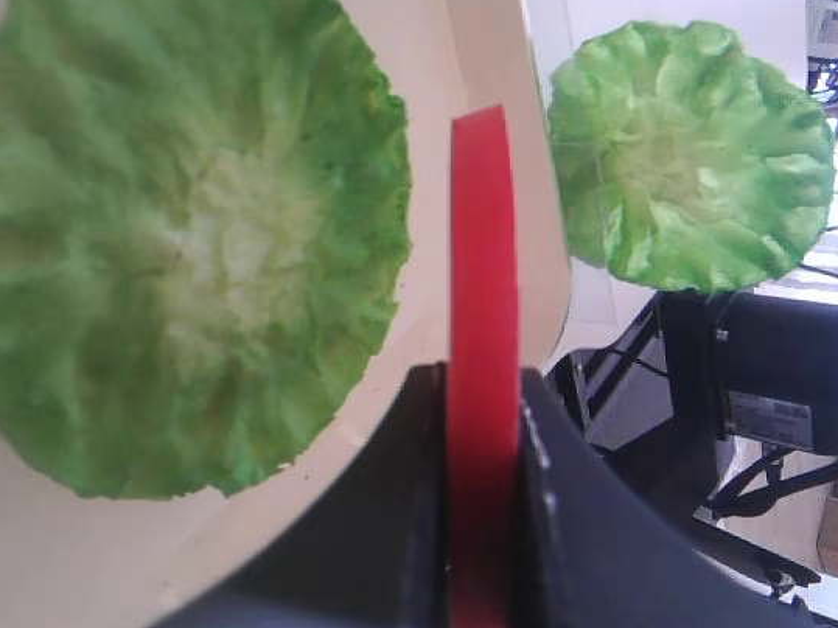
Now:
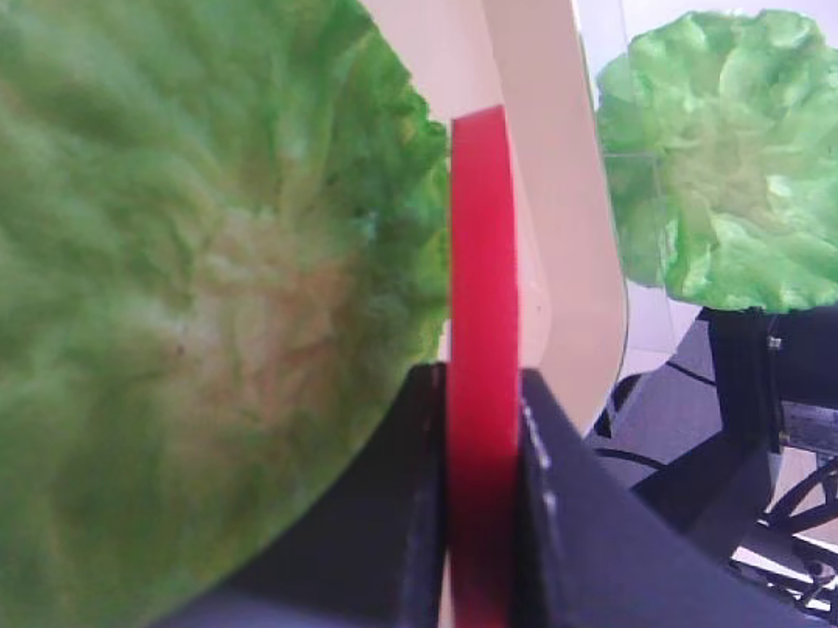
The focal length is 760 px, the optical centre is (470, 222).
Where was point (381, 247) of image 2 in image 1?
[346, 197]
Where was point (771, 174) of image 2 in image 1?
[701, 167]
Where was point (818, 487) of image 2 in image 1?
[762, 474]
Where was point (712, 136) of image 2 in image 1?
[651, 131]
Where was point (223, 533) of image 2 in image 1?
[205, 409]
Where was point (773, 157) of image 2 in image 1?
[702, 152]
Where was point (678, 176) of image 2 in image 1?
[622, 167]
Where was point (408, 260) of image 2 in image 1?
[369, 211]
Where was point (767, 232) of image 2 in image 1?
[698, 218]
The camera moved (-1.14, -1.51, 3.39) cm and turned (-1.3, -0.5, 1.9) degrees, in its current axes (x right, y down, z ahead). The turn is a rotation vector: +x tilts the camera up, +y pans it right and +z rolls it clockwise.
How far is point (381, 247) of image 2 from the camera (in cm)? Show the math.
Match in image 1: (346, 197)
Lens distortion: small
With the camera's turn undone = (346, 197) rotated by (1.3, 0.5, -1.9) degrees = (352, 184)
Disparity in y = 184 - 247 = -63 px
Pixels from centre = 184 - 222 = -38 px
Depth = (focal length × move down - pixels from centre × move ahead) / disparity = (760 × (-1.51) - (-38) × 3.39) / (-63) = (-1147.6 - (-128.82)) / (-63) = -1018.78 / (-63) = 16.2 cm
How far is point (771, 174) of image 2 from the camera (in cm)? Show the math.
Match in image 1: (701, 167)
Lens distortion: small
With the camera's turn undone = (701, 167) rotated by (1.3, 0.5, -1.9) degrees = (706, 142)
Disparity in x = 706 - 771 = -65 px
Pixels from centre = 706 - 470 = 236 px
Depth = (focal length × move right - pixels from centre × move ahead) / disparity = (760 × (-1.14) - 236 × 3.39) / (-65) = (-866.4 - 800.04) / (-65) = -1666.44 / (-65) = 25.6 cm
